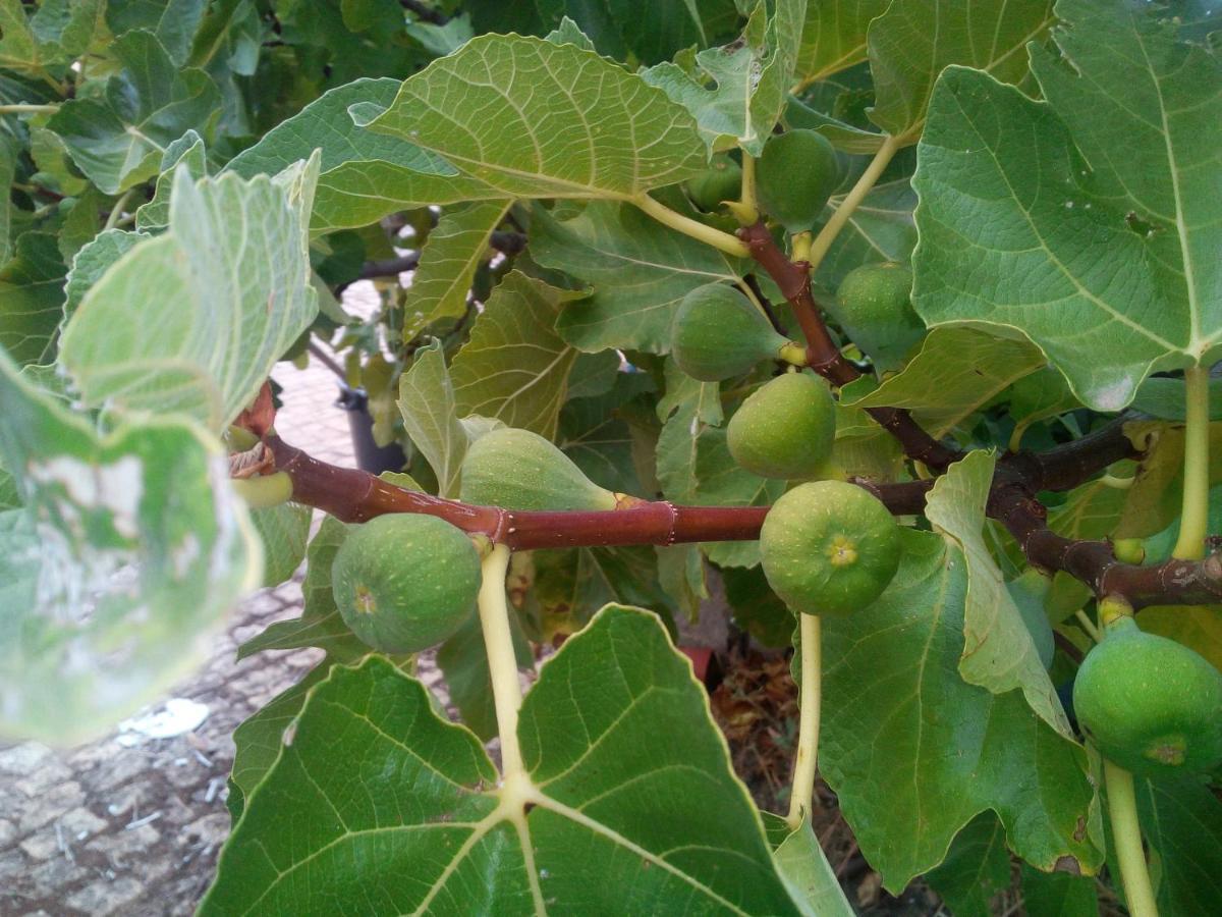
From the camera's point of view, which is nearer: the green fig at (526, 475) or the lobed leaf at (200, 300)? The lobed leaf.
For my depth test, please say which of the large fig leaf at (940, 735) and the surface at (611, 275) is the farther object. The surface at (611, 275).
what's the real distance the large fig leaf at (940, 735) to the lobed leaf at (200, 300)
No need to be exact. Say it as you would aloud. Ten inches.
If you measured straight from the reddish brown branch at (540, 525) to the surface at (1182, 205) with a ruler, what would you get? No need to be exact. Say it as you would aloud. Eight inches.
